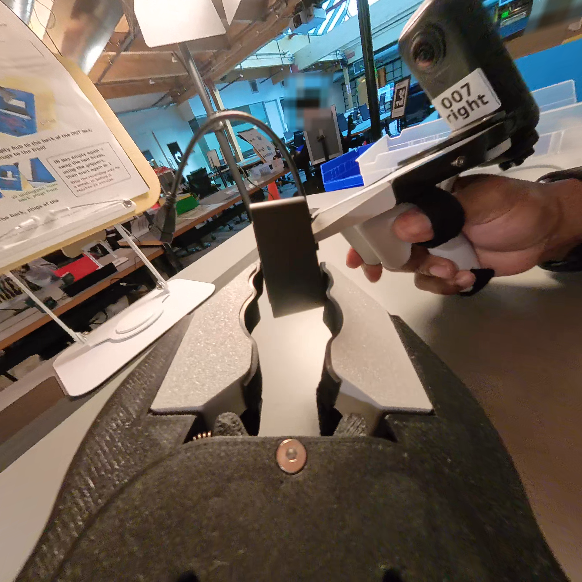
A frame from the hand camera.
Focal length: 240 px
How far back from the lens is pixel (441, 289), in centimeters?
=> About 20.3 centimeters.
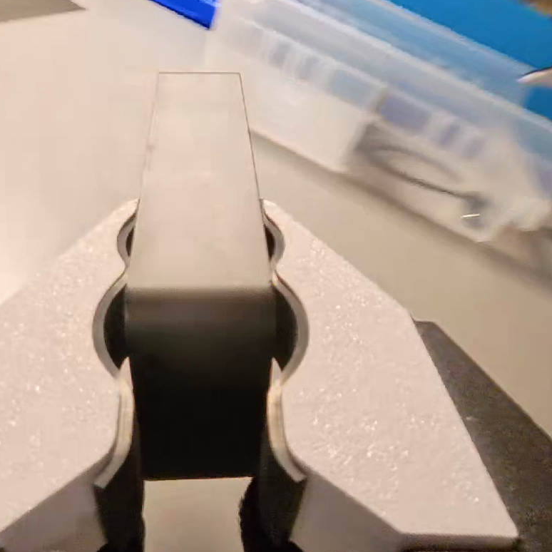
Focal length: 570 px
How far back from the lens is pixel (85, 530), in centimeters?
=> About 6.9 centimeters.
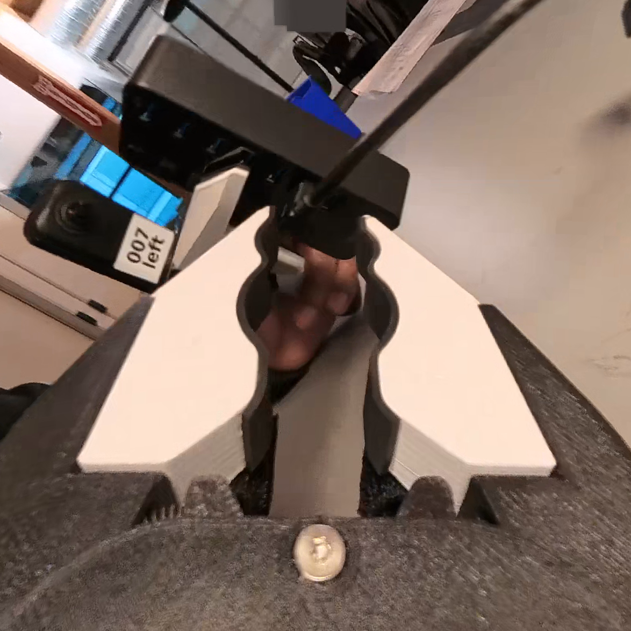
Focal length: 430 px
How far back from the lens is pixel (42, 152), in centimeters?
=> About 445.0 centimeters.
